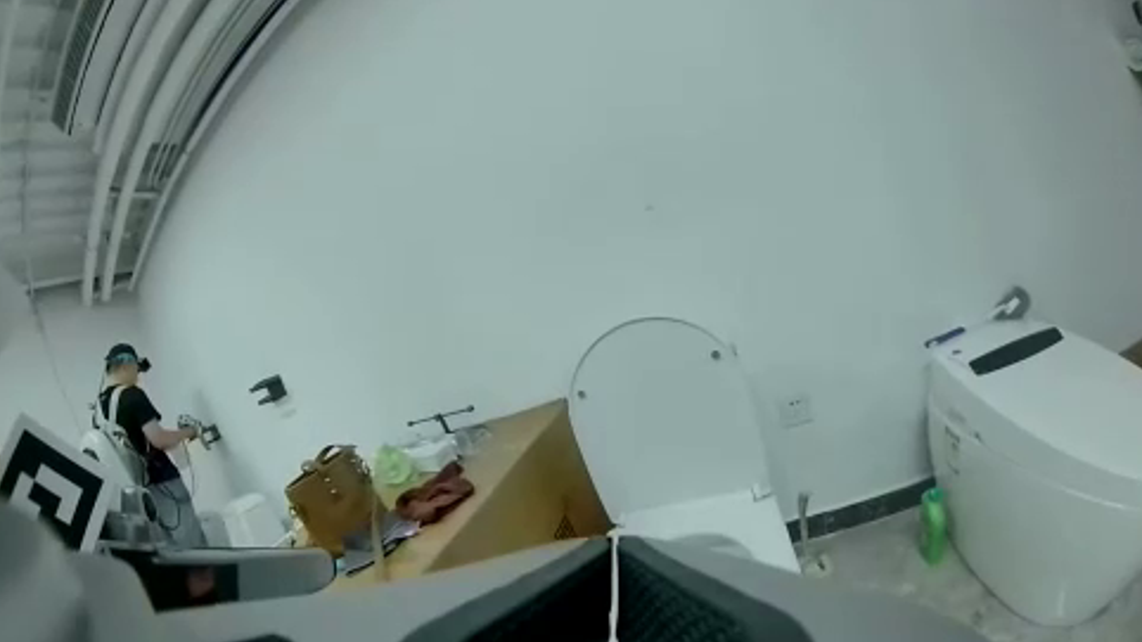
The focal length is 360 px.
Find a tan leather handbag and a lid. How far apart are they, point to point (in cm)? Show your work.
Tan leather handbag: pixel (335, 501), depth ≈ 52.4 cm
Lid: pixel (662, 411), depth ≈ 68.5 cm
Offset in the image plane ≈ 61.4 cm
Depth offset = 68.5 - 52.4 = 16.1 cm
Total distance = √(offset in the image plane² + depth offset²) = √(61.4² + 16.1²) = 63.5 cm
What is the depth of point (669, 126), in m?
0.763
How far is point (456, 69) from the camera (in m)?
0.809
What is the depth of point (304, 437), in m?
1.278
